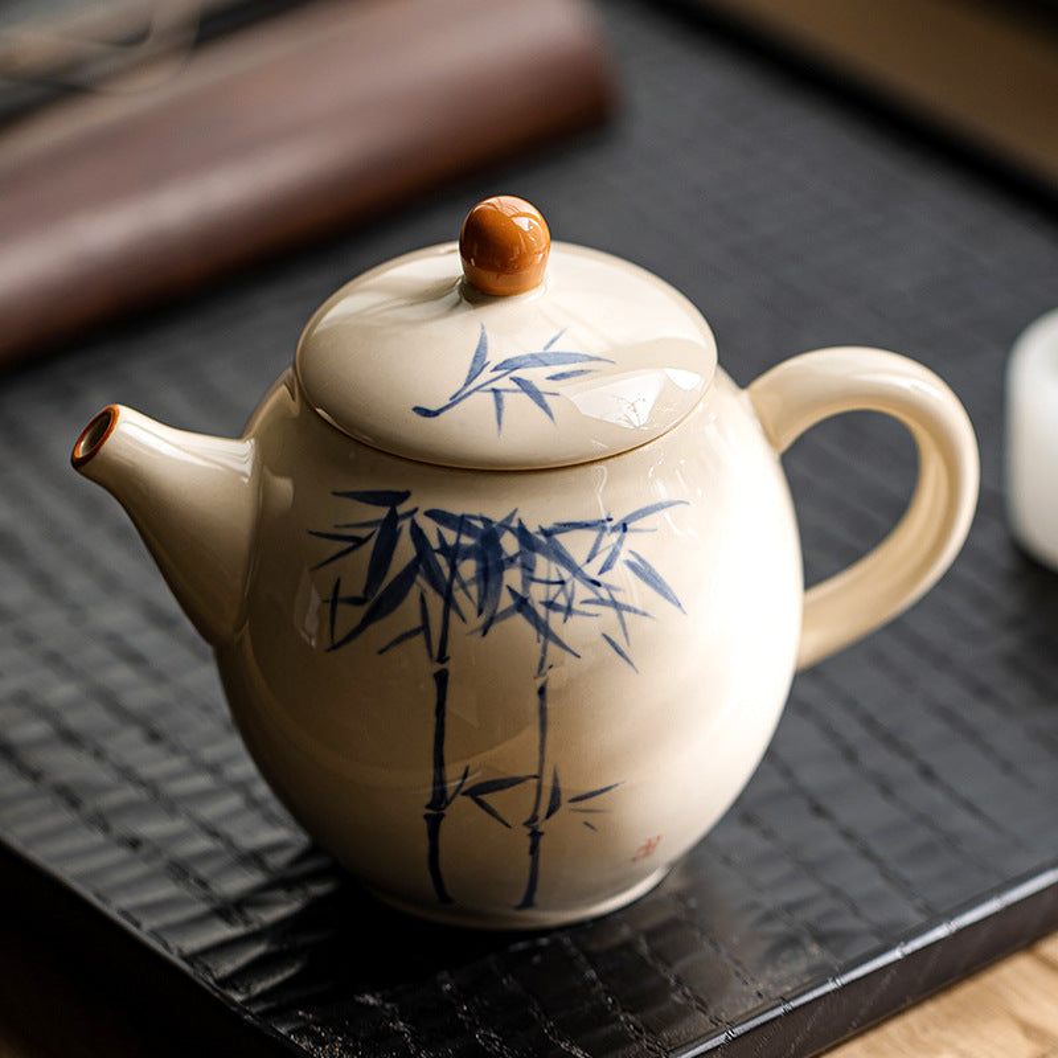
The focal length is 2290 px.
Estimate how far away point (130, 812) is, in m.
0.422
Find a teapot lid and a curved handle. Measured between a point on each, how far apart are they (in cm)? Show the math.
Teapot lid: pixel (505, 351), depth ≈ 34.5 cm
Curved handle: pixel (930, 499), depth ≈ 38.2 cm
Offset in the image plane ≈ 7.4 cm
Depth offset = 38.2 − 34.5 = 3.7 cm
Straight-line distance = √(offset in the image plane² + depth offset²) = √(7.4² + 3.7²) = 8.3 cm
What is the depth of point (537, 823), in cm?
35.5
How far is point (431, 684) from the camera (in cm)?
34.2
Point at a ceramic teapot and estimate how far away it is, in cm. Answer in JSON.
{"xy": [523, 568], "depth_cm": 33.9}
